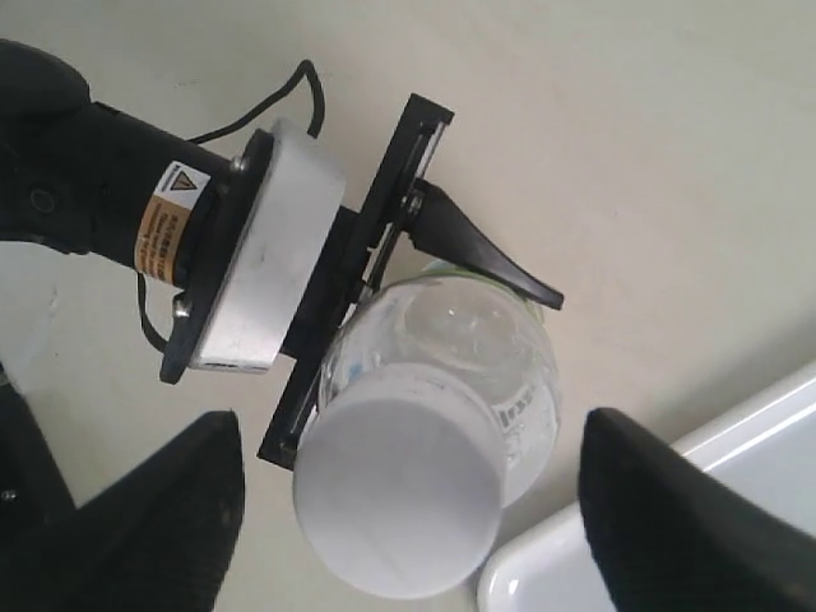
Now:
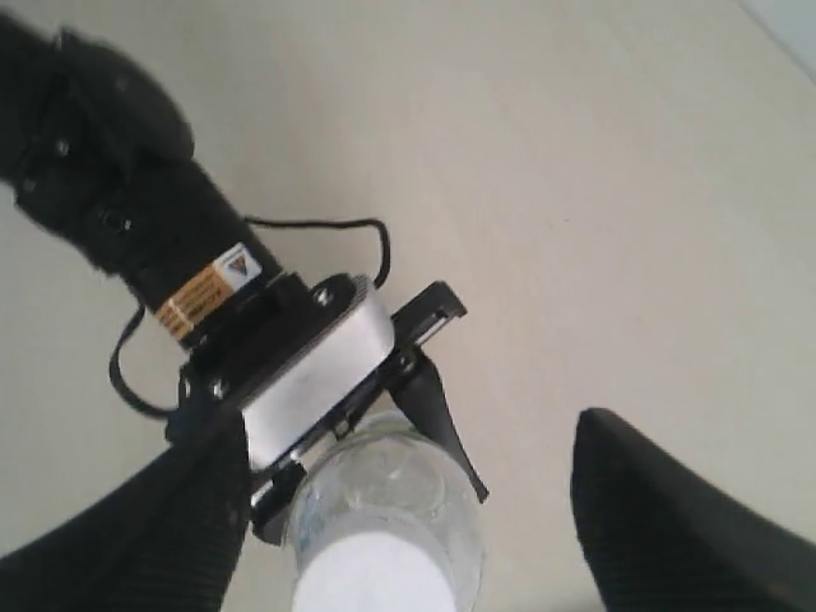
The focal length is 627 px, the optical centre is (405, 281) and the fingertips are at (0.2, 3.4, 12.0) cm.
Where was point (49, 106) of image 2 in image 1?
out of view
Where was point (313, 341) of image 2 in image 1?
[250, 218]
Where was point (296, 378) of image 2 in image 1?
[251, 261]
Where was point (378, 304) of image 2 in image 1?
[303, 144]
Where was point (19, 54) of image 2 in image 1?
out of view
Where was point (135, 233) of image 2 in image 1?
[69, 200]
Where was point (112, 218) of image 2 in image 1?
[40, 198]
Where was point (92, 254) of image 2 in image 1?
[52, 242]
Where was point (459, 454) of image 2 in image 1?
[510, 269]
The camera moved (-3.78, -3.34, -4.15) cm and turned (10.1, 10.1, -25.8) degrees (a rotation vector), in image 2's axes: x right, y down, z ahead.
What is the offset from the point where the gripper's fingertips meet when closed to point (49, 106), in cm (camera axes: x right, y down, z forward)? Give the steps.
Same point in image 1: out of view, so can't triangulate
Depth by eye ≈ 24.2 cm
Right of the camera ≈ -13.6 cm
Down from the camera ≈ -6.7 cm
From the fingertips = (right, down, depth) - fingertips = (-13.6, -6.7, 24.2) - (0.2, 3.4, 12.0) = (-13.8, -10.1, 12.2) cm
Would the fingertips close on that exact spot? no
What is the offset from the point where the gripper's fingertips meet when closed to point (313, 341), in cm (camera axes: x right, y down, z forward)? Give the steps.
Same point in image 1: (250, 218)
Lens distortion: small
With the camera's turn undone = (250, 218) rotated by (-10.1, -10.1, 25.8) degrees = (153, 236)
Parallax in x = 153 - 313 = -160 px
Pixels from centre = 153 - 405 = -252 px
Depth = (focal length · move right - pixels from centre · move ahead) / parallax = (627 · (-3.78) - (-252) · (-4.15)) / (-160) = (-2370.06 - 1045.8) / (-160) = -3415.86 / (-160) = 21.3 cm
Right of the camera = (x - centre x) · depth / focal length = (313 - 405) · 21.3 / 627 = -3.1 cm
Down from the camera = (y - centre y) · depth / focal length = (341 - 281) · 21.3 / 627 = 2.0 cm
From the fingertips = (right, down, depth) - fingertips = (-3.1, 2.0, 21.3) - (0.2, 3.4, 12.0) = (-3.3, -1.4, 9.3) cm
Would the fingertips close on that exact spot? no
